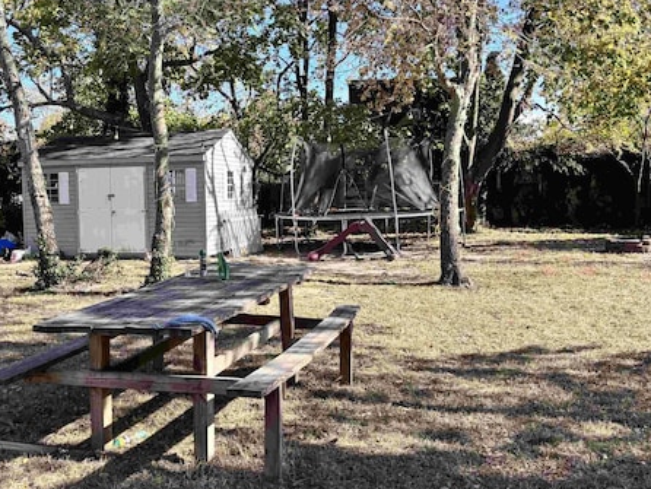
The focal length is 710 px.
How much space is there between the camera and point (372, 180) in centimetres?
1449

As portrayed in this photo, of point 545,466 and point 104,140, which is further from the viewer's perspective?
point 104,140

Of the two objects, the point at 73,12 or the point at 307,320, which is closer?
the point at 307,320

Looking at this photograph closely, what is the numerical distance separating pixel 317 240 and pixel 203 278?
11.1 m

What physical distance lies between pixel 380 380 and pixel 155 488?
1965 millimetres

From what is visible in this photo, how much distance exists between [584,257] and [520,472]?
29.6 ft

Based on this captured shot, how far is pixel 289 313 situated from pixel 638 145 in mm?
15977

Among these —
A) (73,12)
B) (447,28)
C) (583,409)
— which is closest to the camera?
(583,409)

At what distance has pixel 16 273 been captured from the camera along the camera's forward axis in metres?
10.9

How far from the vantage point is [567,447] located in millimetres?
3476

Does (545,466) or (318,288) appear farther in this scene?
(318,288)

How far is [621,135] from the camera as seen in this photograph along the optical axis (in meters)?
17.7

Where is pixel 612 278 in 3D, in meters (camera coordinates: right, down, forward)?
(3.62, 0.41, 9.23)

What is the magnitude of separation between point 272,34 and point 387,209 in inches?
217

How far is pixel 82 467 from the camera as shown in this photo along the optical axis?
10.6ft

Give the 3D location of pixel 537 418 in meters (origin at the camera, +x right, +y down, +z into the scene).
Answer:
(1.12, 0.92, 3.89)

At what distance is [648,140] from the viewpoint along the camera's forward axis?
58.0 ft

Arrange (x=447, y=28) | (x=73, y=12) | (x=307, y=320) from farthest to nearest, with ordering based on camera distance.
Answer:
(x=73, y=12) > (x=447, y=28) > (x=307, y=320)

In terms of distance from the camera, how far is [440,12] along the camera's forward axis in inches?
326

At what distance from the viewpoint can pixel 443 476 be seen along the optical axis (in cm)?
314

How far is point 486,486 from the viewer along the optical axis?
3.04 m

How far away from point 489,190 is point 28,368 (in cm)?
1703

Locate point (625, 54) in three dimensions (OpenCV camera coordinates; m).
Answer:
(4.41, -2.80, 10.59)
